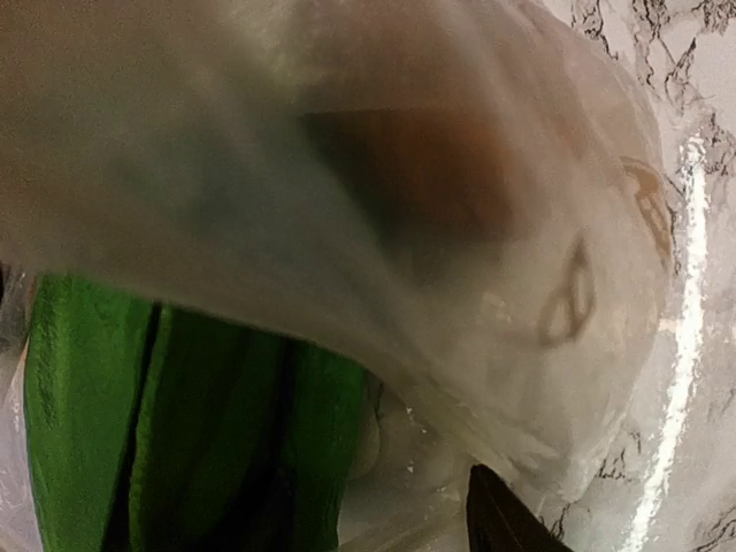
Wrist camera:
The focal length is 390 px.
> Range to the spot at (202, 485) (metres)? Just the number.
0.065
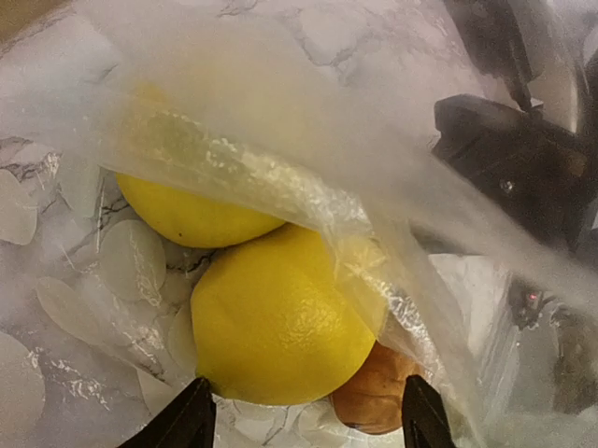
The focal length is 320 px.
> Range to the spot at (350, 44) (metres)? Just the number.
0.229
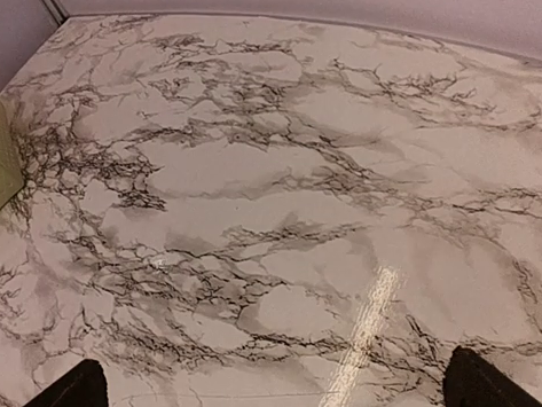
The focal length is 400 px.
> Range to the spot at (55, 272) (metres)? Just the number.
0.392
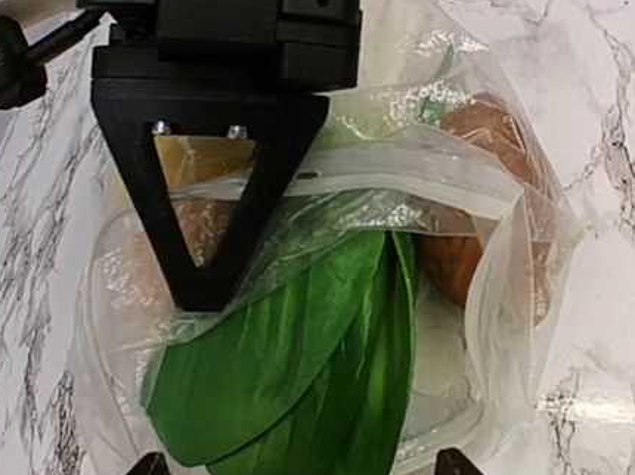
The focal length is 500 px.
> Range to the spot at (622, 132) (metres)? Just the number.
0.208
